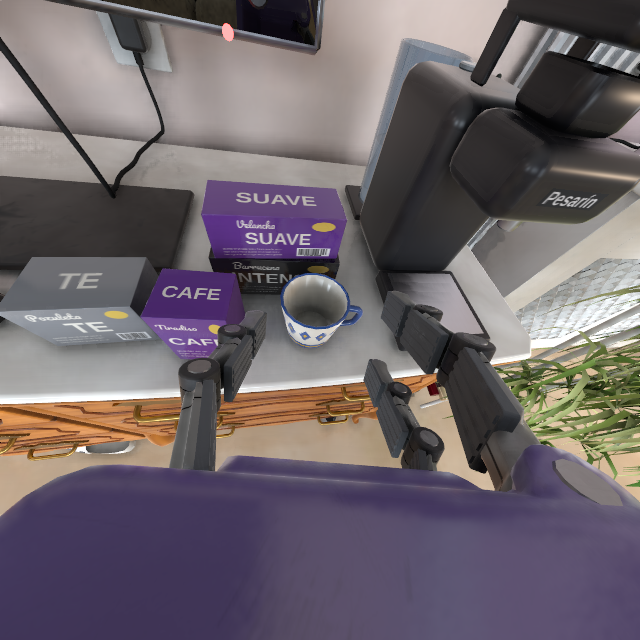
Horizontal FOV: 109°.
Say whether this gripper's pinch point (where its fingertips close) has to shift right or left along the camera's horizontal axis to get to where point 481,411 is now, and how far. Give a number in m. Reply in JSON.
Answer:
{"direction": "right", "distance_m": 0.042}

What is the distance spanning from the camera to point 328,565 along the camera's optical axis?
0.021 metres

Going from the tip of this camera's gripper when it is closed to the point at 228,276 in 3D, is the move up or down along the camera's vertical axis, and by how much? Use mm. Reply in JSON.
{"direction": "up", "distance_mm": 53}

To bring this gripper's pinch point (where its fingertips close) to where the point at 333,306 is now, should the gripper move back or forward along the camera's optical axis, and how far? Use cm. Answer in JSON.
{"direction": "forward", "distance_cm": 10.9}

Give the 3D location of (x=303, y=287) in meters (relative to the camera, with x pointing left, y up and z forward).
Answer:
(0.018, 0.036, 0.248)

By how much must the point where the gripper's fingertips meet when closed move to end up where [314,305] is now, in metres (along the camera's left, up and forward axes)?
(0.008, 0.033, 0.126)

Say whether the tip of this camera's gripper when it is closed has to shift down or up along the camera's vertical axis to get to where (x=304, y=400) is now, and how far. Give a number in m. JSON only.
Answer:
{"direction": "down", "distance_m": 0.143}

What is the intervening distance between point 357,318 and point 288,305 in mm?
77

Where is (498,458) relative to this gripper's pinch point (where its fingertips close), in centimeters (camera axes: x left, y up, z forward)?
(-3.8, -1.5, -9.7)

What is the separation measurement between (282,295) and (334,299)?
0.062 meters

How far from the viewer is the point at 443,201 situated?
9.45 inches

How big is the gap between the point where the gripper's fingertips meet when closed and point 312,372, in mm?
106

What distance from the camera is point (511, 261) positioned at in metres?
0.697

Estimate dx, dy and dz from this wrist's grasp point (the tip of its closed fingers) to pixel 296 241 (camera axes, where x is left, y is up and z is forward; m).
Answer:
(0.025, 0.095, 0.081)

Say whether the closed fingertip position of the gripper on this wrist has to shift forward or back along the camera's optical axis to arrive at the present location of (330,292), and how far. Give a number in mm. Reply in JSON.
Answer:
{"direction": "forward", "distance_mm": 103}

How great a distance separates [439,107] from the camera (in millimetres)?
197

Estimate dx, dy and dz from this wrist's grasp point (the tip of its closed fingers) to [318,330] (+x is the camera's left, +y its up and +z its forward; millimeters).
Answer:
(3, 6, 60)

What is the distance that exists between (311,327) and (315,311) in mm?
79

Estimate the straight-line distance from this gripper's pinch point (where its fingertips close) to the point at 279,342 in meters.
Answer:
0.120

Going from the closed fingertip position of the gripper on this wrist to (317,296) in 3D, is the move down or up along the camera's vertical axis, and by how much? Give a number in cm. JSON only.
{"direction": "up", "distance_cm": 4.3}
